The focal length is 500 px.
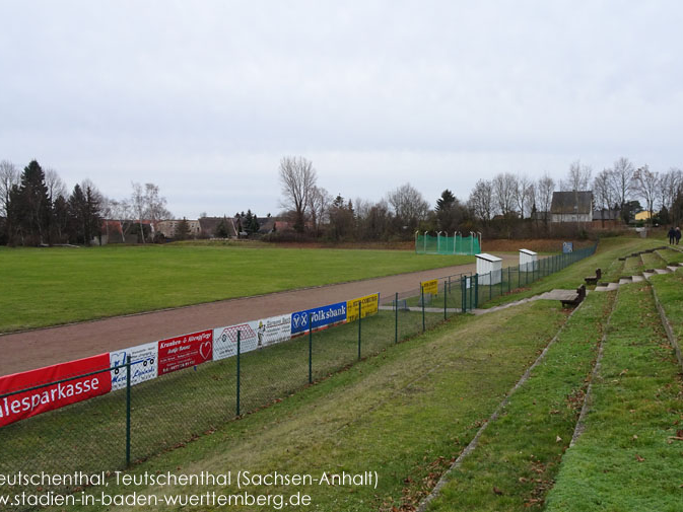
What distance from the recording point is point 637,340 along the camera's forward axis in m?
10.4

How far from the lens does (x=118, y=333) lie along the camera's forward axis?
18451 millimetres

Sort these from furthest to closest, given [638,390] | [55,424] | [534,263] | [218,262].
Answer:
[218,262] → [534,263] → [55,424] → [638,390]

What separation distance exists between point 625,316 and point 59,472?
1315cm

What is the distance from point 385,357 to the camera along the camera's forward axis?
1482 cm

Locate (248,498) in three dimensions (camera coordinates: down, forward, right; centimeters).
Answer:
(285, 598, -109)

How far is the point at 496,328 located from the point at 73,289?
24.7 m

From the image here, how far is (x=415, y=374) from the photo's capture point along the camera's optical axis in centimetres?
1150

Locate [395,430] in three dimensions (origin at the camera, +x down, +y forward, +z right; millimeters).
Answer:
(2740, 7850, 853)

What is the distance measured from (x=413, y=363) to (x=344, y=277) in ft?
82.1

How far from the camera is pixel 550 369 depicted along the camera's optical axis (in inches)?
380

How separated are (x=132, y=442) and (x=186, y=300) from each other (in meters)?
17.7

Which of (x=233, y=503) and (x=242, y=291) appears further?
(x=242, y=291)

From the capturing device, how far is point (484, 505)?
4.97 metres

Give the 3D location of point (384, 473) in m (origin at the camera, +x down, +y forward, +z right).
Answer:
(2.77, 6.37, 0.55)

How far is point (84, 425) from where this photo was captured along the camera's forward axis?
9.53 m

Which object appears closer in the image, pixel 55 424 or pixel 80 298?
pixel 55 424

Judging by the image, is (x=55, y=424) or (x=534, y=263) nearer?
(x=55, y=424)

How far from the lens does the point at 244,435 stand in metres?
9.29

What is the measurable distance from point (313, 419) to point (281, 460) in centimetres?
218

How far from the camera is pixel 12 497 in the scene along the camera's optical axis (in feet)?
23.6

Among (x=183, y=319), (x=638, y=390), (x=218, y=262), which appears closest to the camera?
(x=638, y=390)

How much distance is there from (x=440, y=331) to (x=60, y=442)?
13.0 meters
